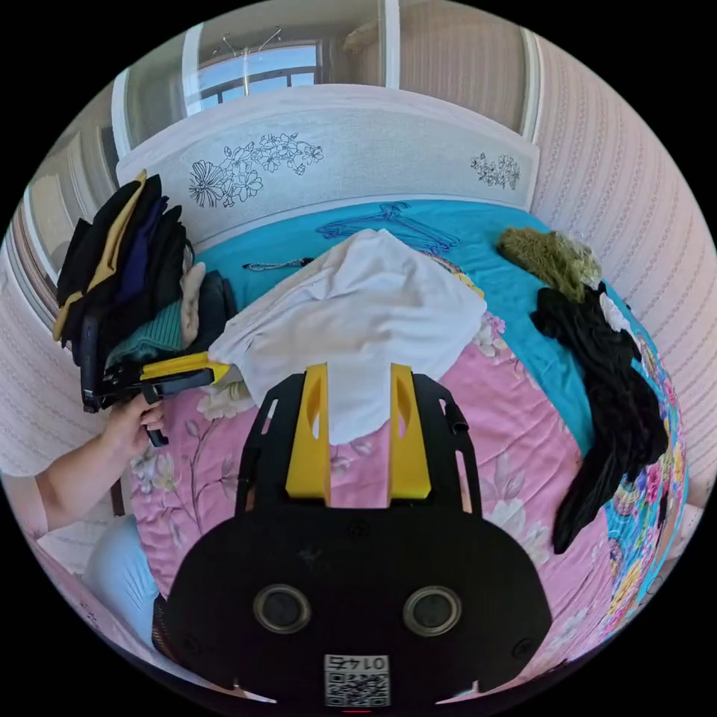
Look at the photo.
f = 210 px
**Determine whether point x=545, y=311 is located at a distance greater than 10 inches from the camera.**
Yes

